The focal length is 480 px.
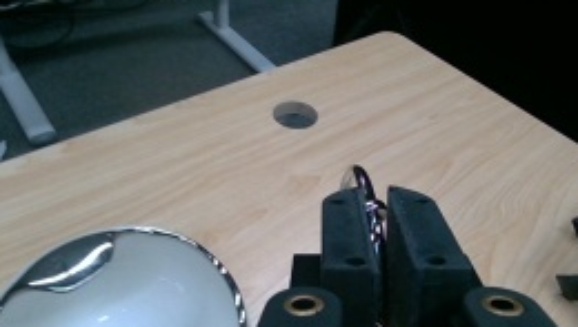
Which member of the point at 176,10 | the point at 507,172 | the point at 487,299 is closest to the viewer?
the point at 487,299

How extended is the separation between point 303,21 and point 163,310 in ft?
6.433

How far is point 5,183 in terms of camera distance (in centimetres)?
42.8

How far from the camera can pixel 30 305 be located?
0.775 feet

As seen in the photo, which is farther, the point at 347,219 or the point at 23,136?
the point at 23,136

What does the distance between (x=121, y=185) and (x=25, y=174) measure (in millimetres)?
82

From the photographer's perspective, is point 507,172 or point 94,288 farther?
point 507,172

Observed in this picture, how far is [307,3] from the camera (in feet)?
7.385

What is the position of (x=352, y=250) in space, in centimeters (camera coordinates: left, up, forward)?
(-1.1, -1.6, 8.5)

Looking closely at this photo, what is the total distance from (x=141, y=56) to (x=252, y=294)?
1.548 meters

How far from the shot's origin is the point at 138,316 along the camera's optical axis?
29.8cm

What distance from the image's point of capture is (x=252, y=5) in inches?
85.46

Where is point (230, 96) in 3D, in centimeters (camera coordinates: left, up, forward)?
(6.4, 7.3, 54.8)

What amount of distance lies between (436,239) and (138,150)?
42.2 centimetres

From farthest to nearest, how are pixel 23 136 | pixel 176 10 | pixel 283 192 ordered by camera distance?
pixel 176 10
pixel 23 136
pixel 283 192

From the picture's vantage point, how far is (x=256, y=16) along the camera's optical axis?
6.920 feet

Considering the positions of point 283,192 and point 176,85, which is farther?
point 176,85

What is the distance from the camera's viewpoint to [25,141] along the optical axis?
4.571ft

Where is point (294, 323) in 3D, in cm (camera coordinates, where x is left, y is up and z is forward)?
(-0.1, -2.2, 6.6)

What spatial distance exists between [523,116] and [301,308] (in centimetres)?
58.5

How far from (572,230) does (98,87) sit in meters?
1.487

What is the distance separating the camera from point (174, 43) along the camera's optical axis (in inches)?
72.89

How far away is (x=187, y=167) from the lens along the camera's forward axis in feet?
1.513
